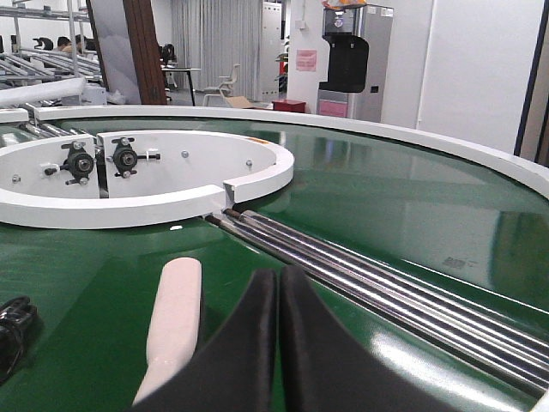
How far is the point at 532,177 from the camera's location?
0.893 meters

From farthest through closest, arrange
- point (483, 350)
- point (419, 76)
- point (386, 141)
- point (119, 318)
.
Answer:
point (419, 76) > point (386, 141) > point (119, 318) > point (483, 350)

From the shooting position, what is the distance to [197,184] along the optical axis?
1.152 meters

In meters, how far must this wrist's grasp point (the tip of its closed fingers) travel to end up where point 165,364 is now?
0.191

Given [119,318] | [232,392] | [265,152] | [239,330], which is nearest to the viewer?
[232,392]

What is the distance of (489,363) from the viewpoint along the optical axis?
0.378 meters

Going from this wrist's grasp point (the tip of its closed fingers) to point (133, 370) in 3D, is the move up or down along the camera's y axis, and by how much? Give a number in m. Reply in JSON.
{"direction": "down", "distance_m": 0.118}

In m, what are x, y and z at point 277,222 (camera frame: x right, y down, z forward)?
(0.004, 0.048, 0.669)

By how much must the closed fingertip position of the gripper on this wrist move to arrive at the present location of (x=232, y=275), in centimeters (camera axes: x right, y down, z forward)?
(-5.1, 7.0, 39.0)

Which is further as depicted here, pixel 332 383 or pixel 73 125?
pixel 73 125

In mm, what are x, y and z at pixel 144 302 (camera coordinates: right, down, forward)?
(-137, 116, 448)

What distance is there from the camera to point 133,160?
110.1 cm

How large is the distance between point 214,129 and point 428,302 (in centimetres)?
111.4

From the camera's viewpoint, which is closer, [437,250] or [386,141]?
[437,250]

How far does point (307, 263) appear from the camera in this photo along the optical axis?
0.541m

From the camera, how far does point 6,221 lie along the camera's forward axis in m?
0.610

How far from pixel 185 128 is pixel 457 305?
45.79 inches

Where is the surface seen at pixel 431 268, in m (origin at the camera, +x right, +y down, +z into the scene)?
(0.201, 0.097, 0.546)

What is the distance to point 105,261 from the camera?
0.529 metres

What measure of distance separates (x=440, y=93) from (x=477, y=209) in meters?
2.885

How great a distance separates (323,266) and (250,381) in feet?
1.579

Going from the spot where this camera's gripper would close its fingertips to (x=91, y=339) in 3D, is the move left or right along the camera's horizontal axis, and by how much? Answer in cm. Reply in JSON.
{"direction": "left", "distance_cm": 16.8}

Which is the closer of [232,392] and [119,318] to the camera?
[232,392]

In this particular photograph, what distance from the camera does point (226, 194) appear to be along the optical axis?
0.709 meters

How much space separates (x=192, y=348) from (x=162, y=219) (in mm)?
349

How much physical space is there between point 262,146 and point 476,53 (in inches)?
107.07

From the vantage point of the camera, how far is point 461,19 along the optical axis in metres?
3.142
